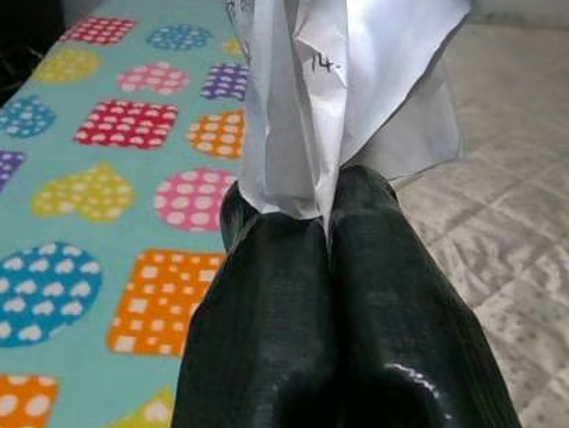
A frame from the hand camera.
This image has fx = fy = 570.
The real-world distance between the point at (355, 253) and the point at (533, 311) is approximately 59.8 cm.
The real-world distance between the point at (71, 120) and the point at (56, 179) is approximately 14.6 cm.
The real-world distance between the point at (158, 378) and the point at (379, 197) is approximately 46.8 cm.
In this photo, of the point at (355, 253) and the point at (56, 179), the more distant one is the point at (56, 179).
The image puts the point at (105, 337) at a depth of 53.7 cm.
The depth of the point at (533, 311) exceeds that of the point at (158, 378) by 9.7 cm.
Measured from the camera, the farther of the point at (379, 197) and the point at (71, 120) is the point at (71, 120).
